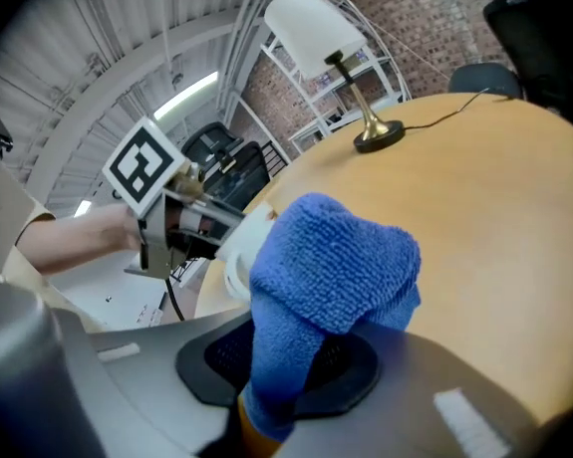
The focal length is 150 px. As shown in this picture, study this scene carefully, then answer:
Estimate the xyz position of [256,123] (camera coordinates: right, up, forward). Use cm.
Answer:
(-76.1, 274.2, 342.1)

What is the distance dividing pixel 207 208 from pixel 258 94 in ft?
12.706

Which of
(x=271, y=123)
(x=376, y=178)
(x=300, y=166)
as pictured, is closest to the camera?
(x=376, y=178)

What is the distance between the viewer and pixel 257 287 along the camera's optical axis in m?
0.073

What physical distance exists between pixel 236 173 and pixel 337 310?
838 mm

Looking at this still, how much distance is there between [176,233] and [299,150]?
293.7 centimetres

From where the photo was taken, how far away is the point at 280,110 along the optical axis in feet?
8.819

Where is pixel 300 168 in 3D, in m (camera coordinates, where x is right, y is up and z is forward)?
(0.053, 0.229, 0.548)

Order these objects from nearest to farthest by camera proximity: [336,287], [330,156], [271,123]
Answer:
[336,287] < [330,156] < [271,123]

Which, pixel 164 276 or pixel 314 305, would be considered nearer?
pixel 314 305

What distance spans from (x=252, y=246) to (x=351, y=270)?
9.0 centimetres

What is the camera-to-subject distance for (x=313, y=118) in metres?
2.411

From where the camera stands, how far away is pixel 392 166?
0.214 meters

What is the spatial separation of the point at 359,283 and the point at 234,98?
454.8cm

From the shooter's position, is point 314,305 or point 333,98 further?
point 333,98

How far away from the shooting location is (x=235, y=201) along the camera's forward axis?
0.858m

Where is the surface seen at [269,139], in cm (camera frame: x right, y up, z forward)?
(-44.0, 238.4, 366.9)

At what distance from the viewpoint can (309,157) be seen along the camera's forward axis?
0.591 metres

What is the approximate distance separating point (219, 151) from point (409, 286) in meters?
0.803

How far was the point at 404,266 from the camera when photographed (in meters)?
0.067

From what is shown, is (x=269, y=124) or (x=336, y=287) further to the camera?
(x=269, y=124)

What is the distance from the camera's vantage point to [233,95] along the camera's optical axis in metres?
2.839

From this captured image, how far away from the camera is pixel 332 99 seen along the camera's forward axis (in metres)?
1.857
